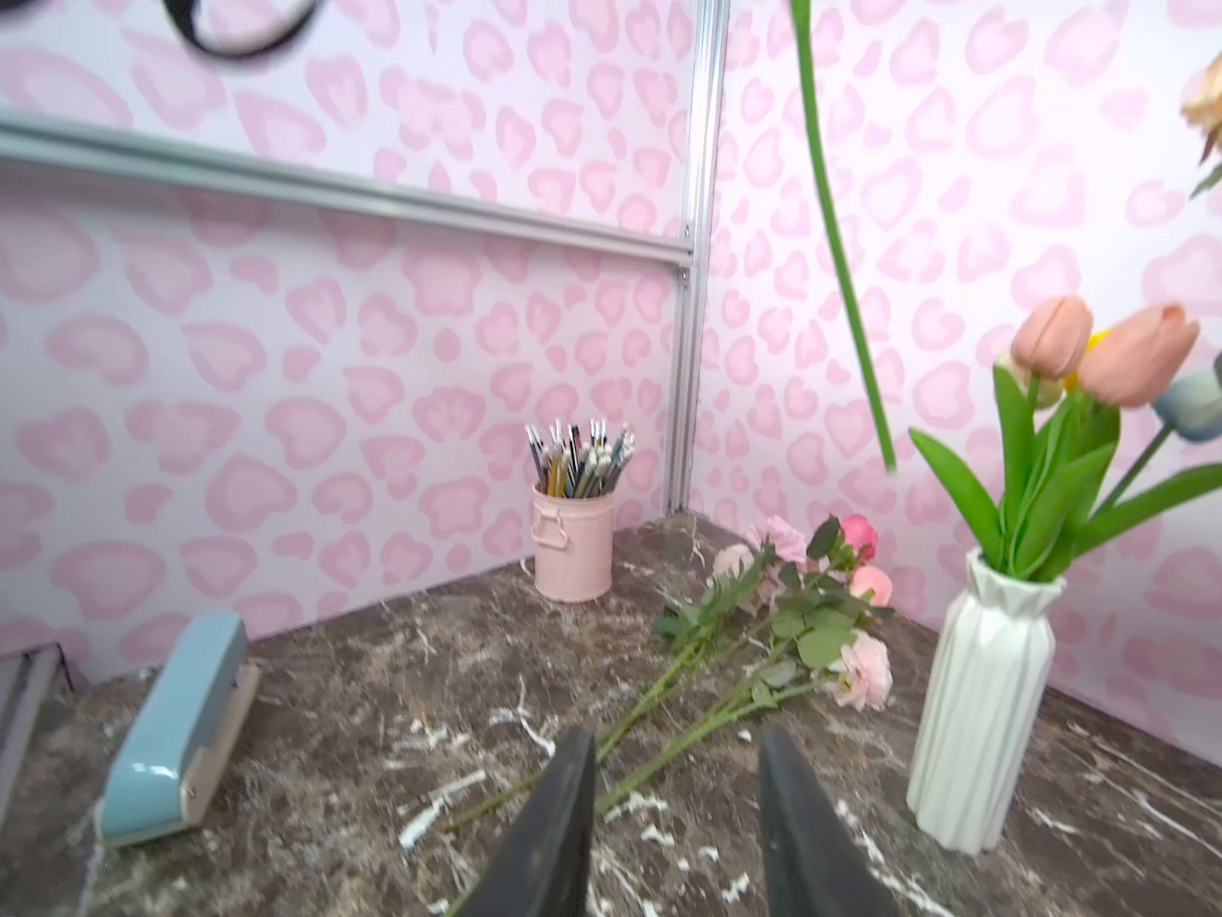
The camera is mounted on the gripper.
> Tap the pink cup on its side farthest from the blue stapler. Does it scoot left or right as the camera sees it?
left
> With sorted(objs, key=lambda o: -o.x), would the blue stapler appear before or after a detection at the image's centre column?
after
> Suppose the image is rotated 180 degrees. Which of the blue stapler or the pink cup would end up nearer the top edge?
the blue stapler
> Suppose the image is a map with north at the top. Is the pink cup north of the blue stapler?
yes
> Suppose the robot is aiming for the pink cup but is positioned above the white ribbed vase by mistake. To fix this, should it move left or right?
left
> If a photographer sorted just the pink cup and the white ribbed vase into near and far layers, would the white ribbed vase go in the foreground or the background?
the foreground
